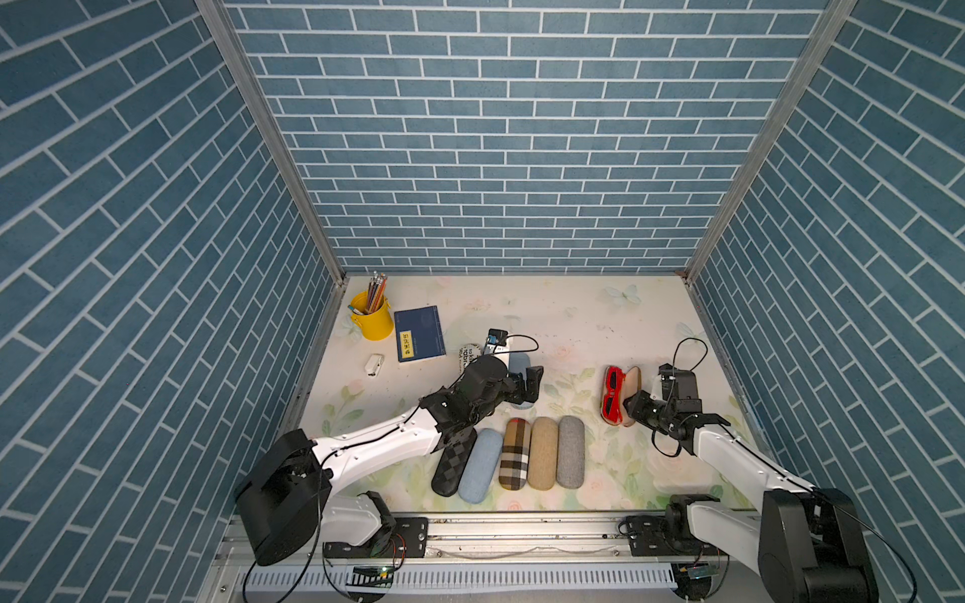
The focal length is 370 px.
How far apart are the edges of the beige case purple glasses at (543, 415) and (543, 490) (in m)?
0.163
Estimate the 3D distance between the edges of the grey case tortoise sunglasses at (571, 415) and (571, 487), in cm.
15.7
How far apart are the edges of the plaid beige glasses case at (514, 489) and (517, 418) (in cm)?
15.4
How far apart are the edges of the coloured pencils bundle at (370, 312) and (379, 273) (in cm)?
11.8
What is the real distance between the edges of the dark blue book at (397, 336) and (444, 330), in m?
0.133
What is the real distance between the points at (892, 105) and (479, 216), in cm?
86.7
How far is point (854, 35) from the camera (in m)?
0.697
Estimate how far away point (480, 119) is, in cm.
87.8
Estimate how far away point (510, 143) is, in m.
0.923
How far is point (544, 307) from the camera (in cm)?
114.9
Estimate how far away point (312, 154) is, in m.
0.942
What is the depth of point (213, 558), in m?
0.727
